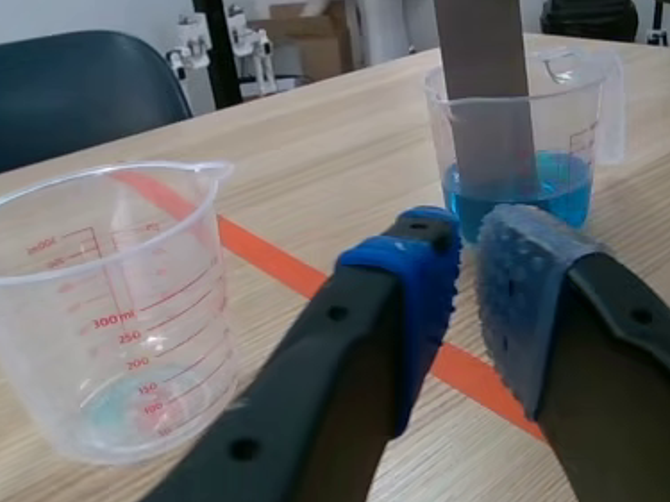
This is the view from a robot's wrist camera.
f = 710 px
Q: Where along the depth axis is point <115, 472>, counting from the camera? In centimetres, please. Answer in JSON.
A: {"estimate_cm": 25.5}
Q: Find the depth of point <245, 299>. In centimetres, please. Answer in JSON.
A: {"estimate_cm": 35.3}
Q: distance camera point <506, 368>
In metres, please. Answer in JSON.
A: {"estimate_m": 0.154}
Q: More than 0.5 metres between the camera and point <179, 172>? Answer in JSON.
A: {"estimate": false}
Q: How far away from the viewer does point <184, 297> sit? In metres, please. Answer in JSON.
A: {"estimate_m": 0.234}
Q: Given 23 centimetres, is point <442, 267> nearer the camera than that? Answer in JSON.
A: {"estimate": true}
